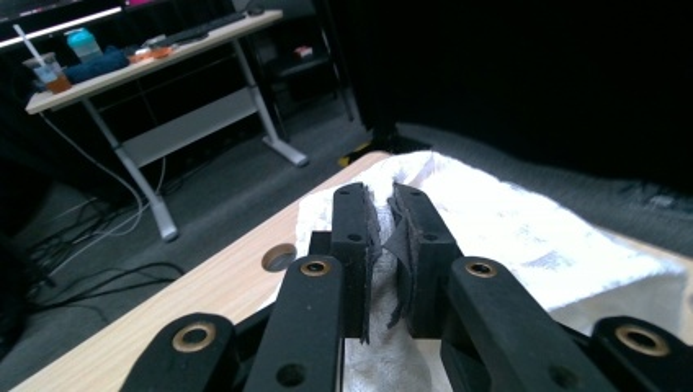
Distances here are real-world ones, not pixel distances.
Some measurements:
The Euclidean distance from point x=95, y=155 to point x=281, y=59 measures 1144 mm.
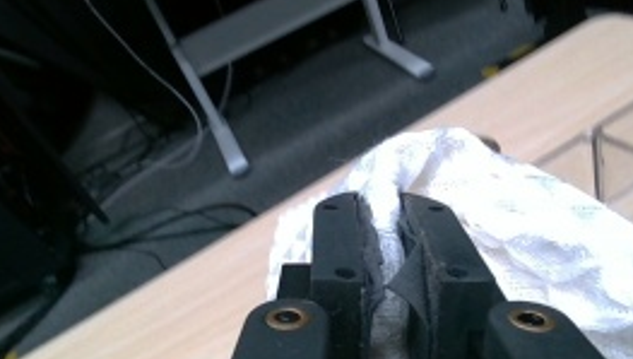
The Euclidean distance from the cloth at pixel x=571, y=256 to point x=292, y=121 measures 1914 mm.
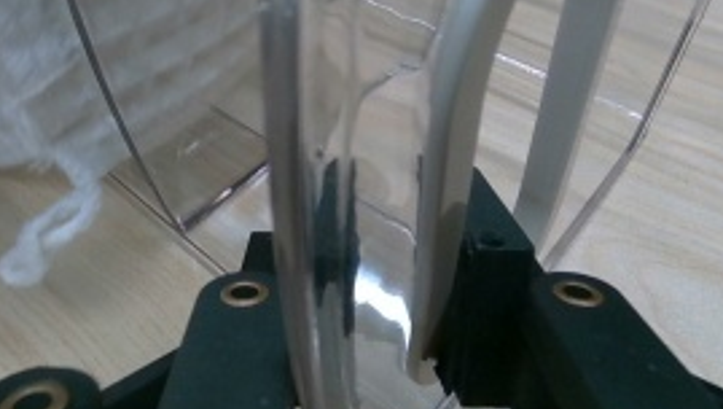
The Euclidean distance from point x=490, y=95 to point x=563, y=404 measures 145 mm.
